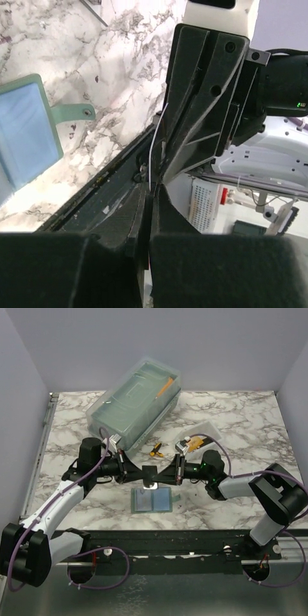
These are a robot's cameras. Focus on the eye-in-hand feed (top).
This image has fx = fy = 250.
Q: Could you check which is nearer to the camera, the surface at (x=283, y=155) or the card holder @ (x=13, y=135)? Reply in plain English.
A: Looking at the surface at (x=283, y=155) and the card holder @ (x=13, y=135), the camera sits closer to the card holder @ (x=13, y=135).
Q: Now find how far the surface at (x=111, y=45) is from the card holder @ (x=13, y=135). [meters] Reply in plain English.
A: The distance from the card holder @ (x=13, y=135) to the surface at (x=111, y=45) is 0.207m.
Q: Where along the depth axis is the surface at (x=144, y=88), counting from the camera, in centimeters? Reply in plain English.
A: The camera is separated from the surface at (x=144, y=88) by 50.0cm.
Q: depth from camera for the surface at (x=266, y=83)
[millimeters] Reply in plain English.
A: From where the picture was taken, the surface at (x=266, y=83) is about 244mm away.
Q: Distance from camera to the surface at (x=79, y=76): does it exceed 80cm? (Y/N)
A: N
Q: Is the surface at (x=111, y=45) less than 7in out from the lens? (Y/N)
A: N
